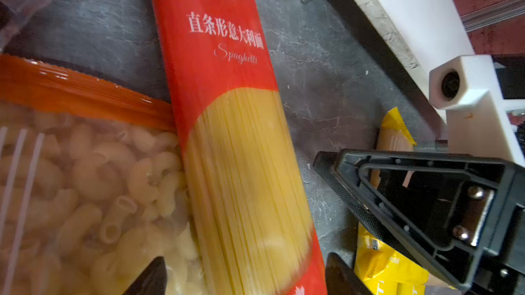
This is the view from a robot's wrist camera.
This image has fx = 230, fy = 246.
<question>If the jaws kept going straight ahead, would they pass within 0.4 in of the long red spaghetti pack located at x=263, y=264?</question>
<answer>no</answer>
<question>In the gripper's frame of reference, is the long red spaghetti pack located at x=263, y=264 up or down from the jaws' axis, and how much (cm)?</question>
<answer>Down by 2.2 cm.</answer>
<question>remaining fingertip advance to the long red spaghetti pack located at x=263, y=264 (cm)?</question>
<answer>Approx. 1.8 cm.</answer>
